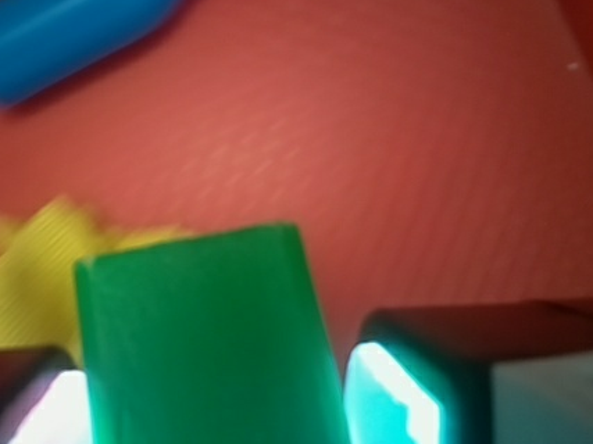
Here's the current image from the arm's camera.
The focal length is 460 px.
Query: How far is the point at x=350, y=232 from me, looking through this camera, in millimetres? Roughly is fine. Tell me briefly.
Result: 174 mm, roughly.
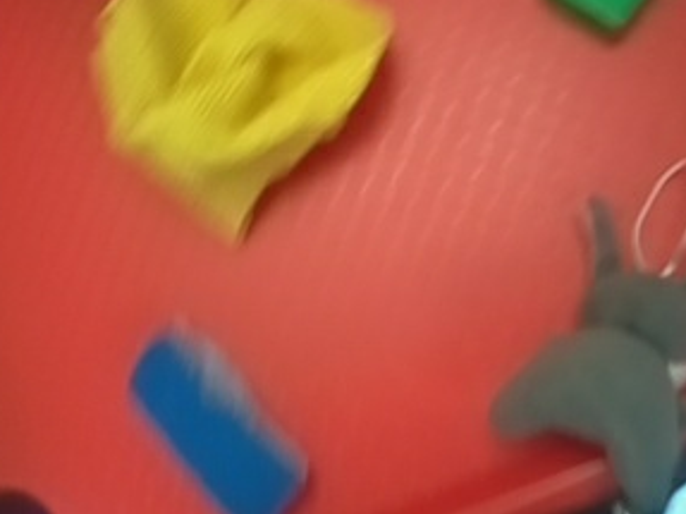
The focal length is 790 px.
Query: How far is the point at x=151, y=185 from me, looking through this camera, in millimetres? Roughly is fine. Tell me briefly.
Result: 292 mm, roughly.
